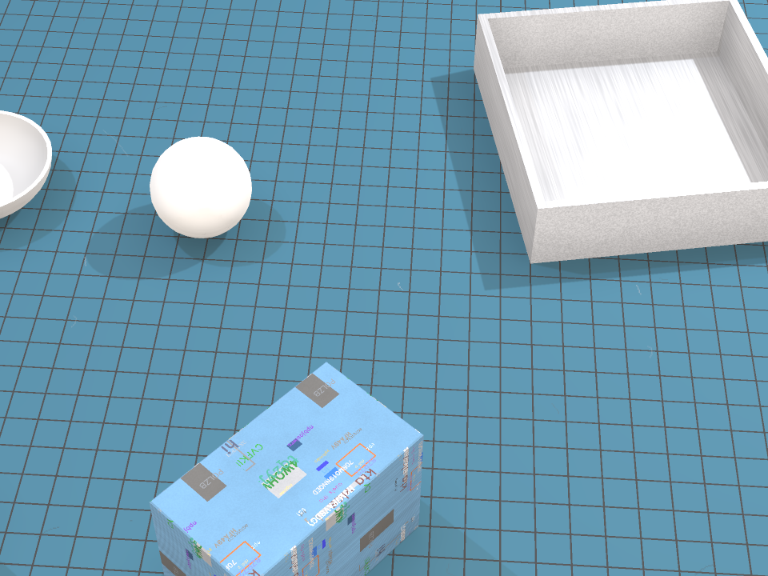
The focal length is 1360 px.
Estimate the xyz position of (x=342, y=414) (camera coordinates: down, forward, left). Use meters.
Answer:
(0.066, 0.707, 0.021)

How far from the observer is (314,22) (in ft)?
3.529

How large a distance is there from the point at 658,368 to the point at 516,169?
0.170 m

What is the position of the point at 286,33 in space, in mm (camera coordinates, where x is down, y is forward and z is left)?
(-199, 1066, 77)

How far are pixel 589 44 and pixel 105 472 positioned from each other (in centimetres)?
49.3

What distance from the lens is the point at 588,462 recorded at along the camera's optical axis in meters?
0.794

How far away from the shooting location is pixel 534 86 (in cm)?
102.1

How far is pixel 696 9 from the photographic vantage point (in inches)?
40.11

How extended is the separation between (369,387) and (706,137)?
33.4cm

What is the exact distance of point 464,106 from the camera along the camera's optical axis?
1.009 metres

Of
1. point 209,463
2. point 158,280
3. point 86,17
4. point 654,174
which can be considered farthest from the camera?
point 86,17

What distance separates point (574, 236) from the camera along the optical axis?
888mm

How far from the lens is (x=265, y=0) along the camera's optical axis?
3.592 ft

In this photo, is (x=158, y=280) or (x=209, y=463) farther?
(x=158, y=280)

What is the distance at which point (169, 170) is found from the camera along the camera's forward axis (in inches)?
34.28

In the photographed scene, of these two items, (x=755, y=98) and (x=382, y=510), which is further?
(x=755, y=98)

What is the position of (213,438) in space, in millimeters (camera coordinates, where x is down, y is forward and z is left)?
(89, 802, 101)

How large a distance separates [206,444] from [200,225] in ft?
0.505

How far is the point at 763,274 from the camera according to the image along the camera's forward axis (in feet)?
2.944

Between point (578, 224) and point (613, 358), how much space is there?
9.3 centimetres

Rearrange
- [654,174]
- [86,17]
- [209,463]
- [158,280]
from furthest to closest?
[86,17], [654,174], [158,280], [209,463]

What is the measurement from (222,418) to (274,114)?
0.279 m

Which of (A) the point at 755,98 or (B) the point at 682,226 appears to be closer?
(B) the point at 682,226
